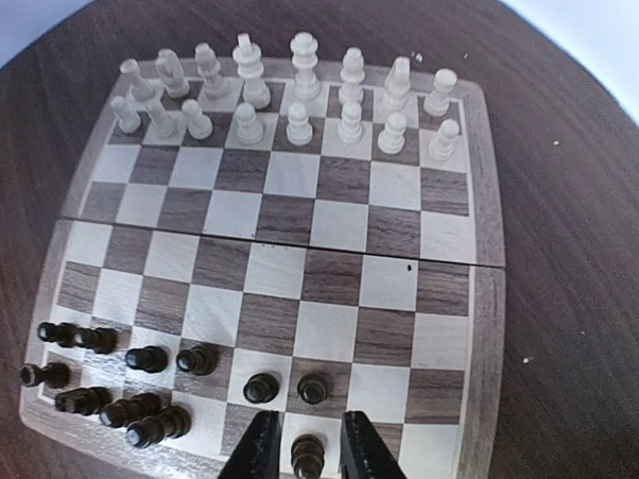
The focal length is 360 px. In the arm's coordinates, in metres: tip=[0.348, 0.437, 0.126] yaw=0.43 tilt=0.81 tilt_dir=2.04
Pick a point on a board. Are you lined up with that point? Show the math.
Board: pixel (347, 262)
Where the gripper would land if lowered vertically: (316, 406)
Gap right in the image ≈ 0.018 m
Gap up in the image ≈ 0.074 m
Image right, in the arm's axes = (cos(yaw), sin(yaw)) = (cos(0.43), sin(0.43)) = (0.909, 0.417)
Image up, in the arm's axes = (-sin(yaw), cos(yaw)) = (-0.417, 0.909)
Move = gap right · image right + gap up · image up = 0.018 · (0.909, 0.417) + 0.074 · (-0.417, 0.909) = (-0.014, 0.075) m
Goal = tip + move = (0.348, 0.437) + (-0.014, 0.075) = (0.334, 0.512) m
Distance to move = √((-0.014)² + 0.075²) = 0.076 m
Lined up (within 0.02 m)? 0.076 ≥ 0.02, so no
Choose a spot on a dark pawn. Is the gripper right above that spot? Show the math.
Dark pawn: pixel (173, 422)
Where the gripper would land if lowered vertically: (316, 406)
Gap right in the image ≈ -0.069 m
Gap up in the image ≈ -0.010 m
Image right, in the arm's axes = (cos(yaw), sin(yaw)) = (cos(0.43), sin(0.43)) = (0.909, 0.417)
Image up, in the arm's axes = (-sin(yaw), cos(yaw)) = (-0.417, 0.909)
Move = gap right · image right + gap up · image up = -0.069 · (0.909, 0.417) + (-0.010) · (-0.417, 0.909) = (-0.059, -0.038) m
Goal = tip + move = (0.348, 0.437) + (-0.059, -0.038) = (0.289, 0.399) m
Distance to move = √((-0.059)² + (-0.038)²) = 0.070 m
Lined up (within 0.02 m)? 0.070 ≥ 0.02, so no
